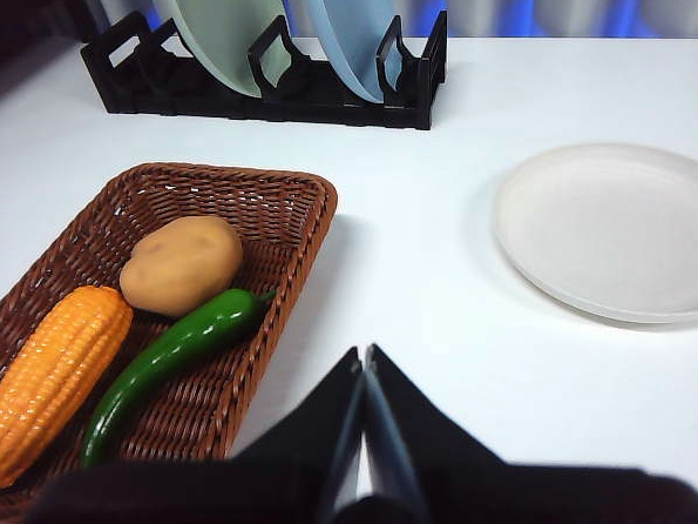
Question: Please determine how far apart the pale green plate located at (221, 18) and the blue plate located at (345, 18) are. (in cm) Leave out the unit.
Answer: 14.3

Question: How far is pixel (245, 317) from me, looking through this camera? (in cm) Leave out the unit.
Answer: 35.0

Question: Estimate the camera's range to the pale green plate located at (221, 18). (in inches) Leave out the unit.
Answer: 23.3

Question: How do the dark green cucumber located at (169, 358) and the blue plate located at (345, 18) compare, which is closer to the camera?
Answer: dark green cucumber

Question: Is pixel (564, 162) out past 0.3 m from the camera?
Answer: Yes

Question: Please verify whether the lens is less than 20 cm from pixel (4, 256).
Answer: No

